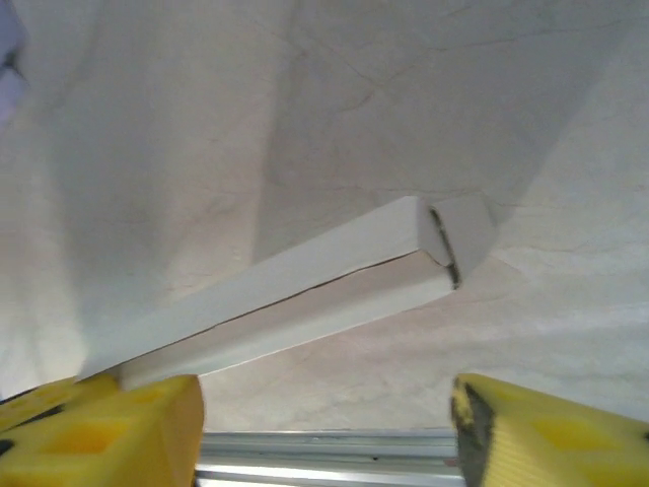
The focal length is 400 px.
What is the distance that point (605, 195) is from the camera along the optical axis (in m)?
0.211

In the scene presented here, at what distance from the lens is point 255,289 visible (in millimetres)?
172

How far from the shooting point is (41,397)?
0.646ft

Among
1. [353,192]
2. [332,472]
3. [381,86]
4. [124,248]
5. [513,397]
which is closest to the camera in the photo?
[513,397]

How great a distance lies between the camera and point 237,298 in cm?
17.6

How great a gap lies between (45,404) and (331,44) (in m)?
0.256

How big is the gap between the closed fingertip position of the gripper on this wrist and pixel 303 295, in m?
0.060

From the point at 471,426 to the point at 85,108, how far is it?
412 millimetres

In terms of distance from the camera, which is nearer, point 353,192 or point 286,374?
point 353,192

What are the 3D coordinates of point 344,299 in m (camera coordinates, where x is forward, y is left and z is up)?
(0.144, -0.009, -0.020)

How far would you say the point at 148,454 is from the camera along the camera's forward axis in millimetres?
68

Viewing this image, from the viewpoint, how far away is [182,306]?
205 mm

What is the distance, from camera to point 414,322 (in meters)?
0.276

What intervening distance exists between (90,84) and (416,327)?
0.350 m

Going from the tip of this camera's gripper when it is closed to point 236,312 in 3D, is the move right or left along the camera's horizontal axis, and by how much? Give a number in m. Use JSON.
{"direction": "left", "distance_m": 0.037}

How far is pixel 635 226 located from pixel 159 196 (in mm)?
342

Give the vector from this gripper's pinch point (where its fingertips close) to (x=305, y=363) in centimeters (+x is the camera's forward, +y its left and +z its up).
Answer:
(23.2, 1.3, -6.2)

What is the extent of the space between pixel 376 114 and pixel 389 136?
0.017 meters

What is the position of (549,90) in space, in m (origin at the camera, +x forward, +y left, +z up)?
(0.211, -0.123, 0.082)

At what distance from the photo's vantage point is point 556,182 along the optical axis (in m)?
0.220

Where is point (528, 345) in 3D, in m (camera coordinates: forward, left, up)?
(0.246, -0.130, -0.063)

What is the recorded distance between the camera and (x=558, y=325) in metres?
0.236

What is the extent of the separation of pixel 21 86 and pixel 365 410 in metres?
0.450

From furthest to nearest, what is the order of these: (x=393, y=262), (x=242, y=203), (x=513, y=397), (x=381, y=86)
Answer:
(x=242, y=203), (x=381, y=86), (x=393, y=262), (x=513, y=397)

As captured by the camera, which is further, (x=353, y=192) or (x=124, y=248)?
(x=124, y=248)

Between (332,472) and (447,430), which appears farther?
(332,472)

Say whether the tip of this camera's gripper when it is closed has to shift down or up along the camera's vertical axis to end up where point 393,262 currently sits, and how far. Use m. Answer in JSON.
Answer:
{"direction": "up", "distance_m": 0.029}
